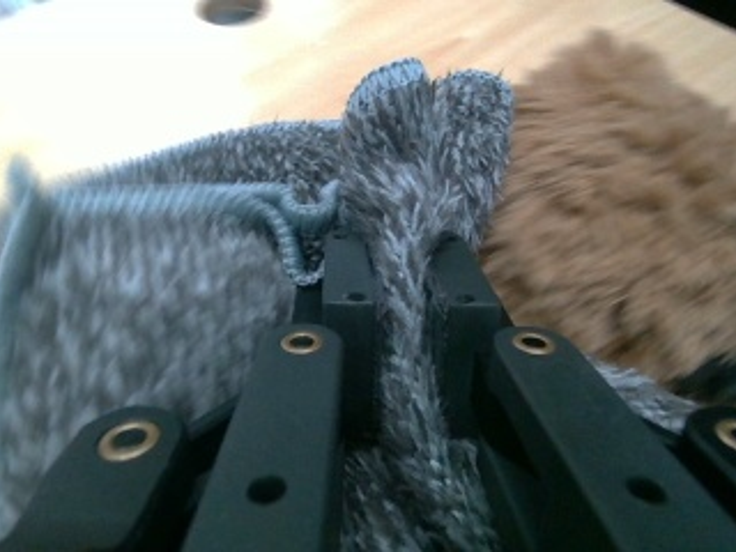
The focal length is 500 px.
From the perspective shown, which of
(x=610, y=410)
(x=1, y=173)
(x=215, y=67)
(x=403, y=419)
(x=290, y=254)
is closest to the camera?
(x=610, y=410)

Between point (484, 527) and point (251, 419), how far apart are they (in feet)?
0.132

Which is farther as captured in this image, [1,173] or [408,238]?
[1,173]

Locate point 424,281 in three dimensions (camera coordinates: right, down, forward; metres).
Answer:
(0.011, 0.001, 0.096)

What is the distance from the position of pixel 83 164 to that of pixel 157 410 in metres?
0.253

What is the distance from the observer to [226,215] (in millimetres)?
140

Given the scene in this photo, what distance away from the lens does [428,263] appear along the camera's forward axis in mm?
99

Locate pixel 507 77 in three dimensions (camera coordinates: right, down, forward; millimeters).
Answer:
(88, -127, 318)

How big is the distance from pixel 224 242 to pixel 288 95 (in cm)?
19.8

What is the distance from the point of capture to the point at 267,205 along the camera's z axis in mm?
140

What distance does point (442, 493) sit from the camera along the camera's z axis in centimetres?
7.9

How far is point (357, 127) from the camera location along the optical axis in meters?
0.112

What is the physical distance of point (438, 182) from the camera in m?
0.112

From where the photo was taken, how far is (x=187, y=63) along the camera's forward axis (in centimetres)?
31.9

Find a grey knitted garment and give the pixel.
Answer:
(159, 334)

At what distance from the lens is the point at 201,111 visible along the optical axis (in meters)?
0.294

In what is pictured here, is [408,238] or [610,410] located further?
[408,238]

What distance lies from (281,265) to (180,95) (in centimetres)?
22.3
